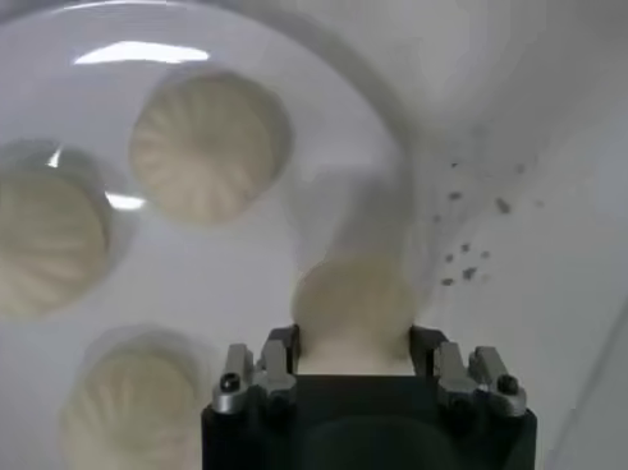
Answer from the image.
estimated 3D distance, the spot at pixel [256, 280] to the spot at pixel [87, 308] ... 12 cm.
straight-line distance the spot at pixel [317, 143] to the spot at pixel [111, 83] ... 13 cm.
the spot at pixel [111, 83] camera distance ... 26 cm.
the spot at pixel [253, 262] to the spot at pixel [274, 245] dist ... 2 cm.
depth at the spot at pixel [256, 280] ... 31 cm.
